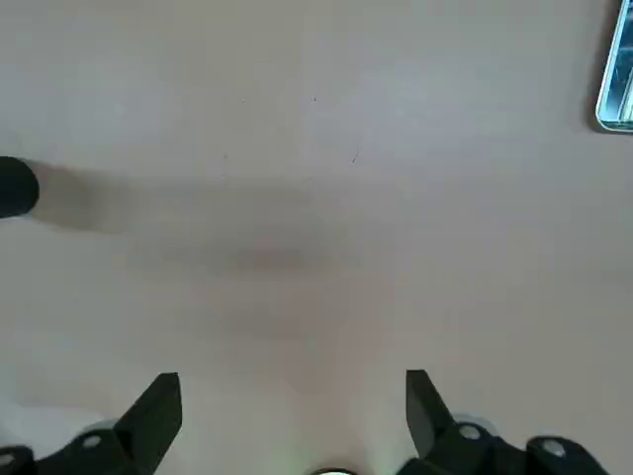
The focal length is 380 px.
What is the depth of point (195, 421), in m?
0.682
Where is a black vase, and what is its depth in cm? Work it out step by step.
Position in the image: (18, 182)
Endpoints: (19, 160), (19, 214)
Apparent span = 214 - 160 = 54 px
Real span: about 8.2 cm
Depth = focal length * real span / apparent span = 380 * 8.2 / 54 = 57.7 cm
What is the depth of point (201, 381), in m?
0.661
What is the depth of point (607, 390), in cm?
60.5
